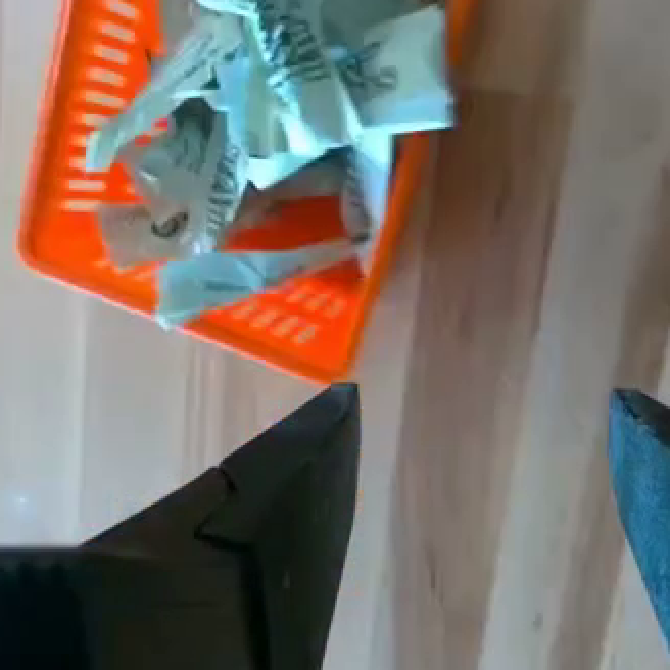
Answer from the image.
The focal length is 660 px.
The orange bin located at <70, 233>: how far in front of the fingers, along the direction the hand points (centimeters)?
11.0 cm
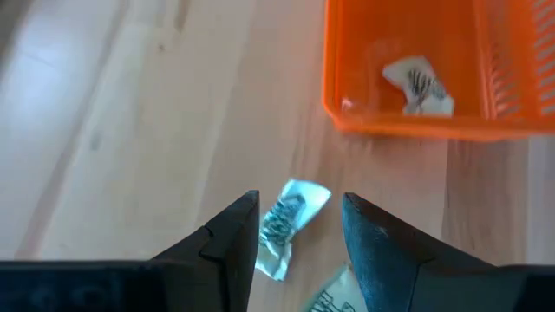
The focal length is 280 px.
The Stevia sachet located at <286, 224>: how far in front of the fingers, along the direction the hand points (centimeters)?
2.9 cm
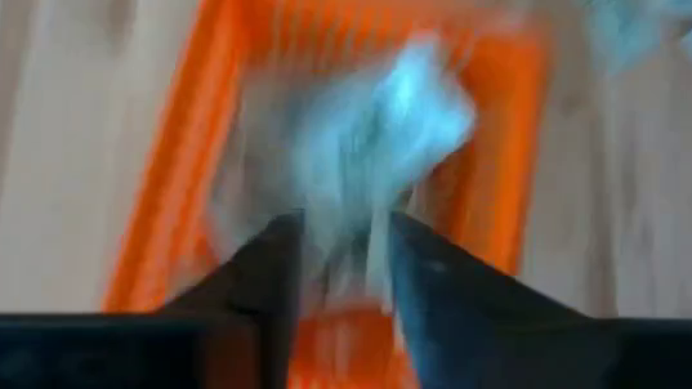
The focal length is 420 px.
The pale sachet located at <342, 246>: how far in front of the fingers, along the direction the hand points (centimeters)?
4.3 cm
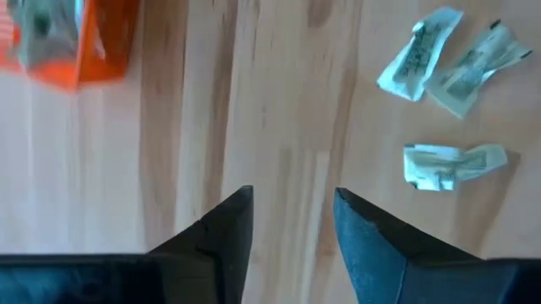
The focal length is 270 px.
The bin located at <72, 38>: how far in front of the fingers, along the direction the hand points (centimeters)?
12.7 cm
